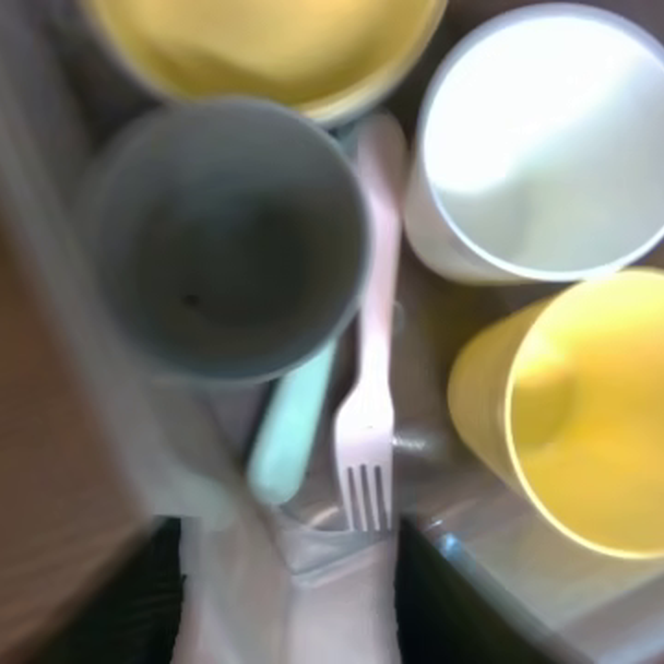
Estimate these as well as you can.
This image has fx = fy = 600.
### Let's figure out how wide the grey-blue cup @ (x=225, y=200) is. In inches, please. Number only.
2.8

### Which of the container @ (x=41, y=94) and the grey-blue cup @ (x=225, y=200) is the camera farther from?
container

### I'd like the distance from the camera to the yellow bowl @ (x=312, y=54). In inches, please. Number only.
8.1

